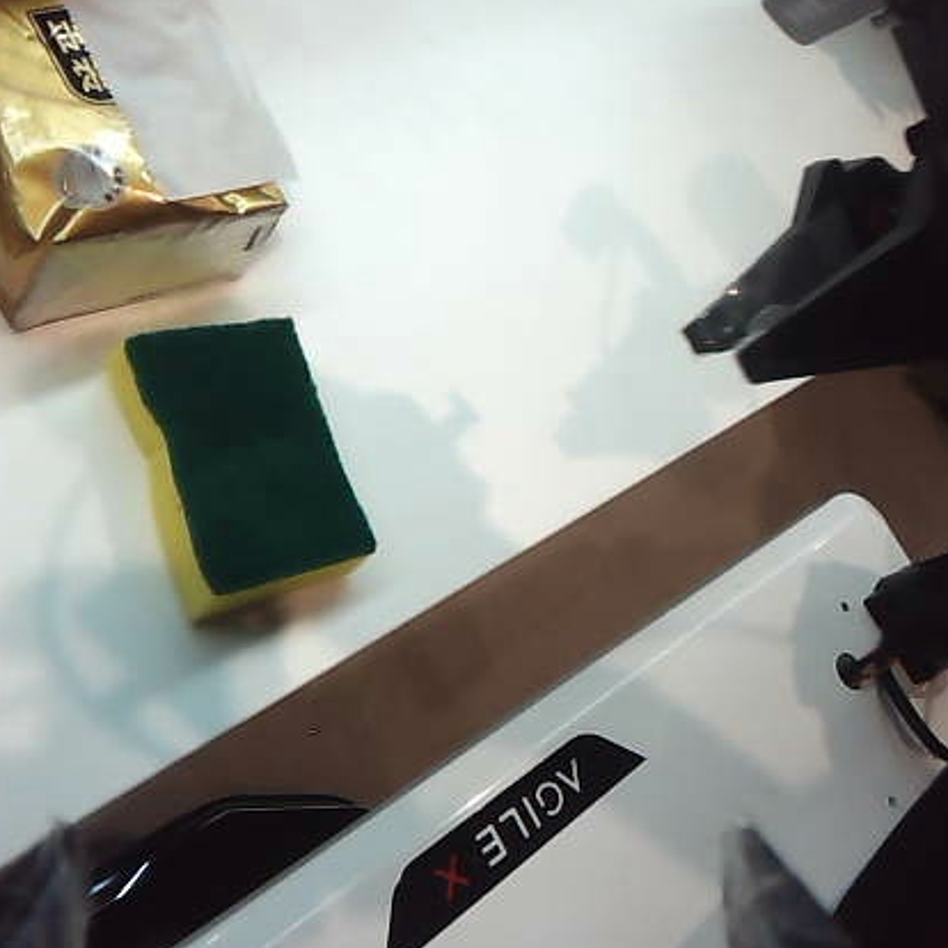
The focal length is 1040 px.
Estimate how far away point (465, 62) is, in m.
0.581
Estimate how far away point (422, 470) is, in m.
0.464
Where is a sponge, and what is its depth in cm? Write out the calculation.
Position in the image: (246, 463)
Opposite edges: (198, 328), (283, 584)
Span in pixels = √((283 − 198)² + (584 − 328)²) = 270 px
Physical span ≈ 10.4 cm
Depth = focal length × physical span / span in pixels = 1040 × 10.4 / 270 = 40.1 cm
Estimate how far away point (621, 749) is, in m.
0.469
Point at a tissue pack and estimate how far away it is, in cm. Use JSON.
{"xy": [40, 115], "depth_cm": 35.8}
